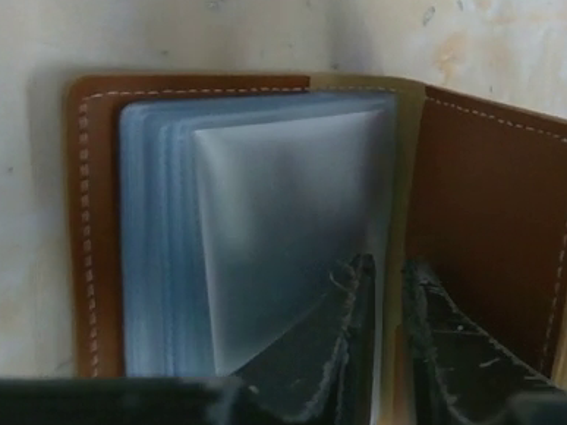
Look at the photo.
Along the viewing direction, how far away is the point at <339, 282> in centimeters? 12.8
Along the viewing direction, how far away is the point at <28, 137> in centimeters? 12.5
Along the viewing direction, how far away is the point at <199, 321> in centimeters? 13.4
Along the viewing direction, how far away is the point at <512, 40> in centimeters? 19.2
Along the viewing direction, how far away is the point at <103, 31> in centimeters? 12.7
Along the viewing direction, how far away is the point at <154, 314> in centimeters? 13.1
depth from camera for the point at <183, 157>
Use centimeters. 12.2
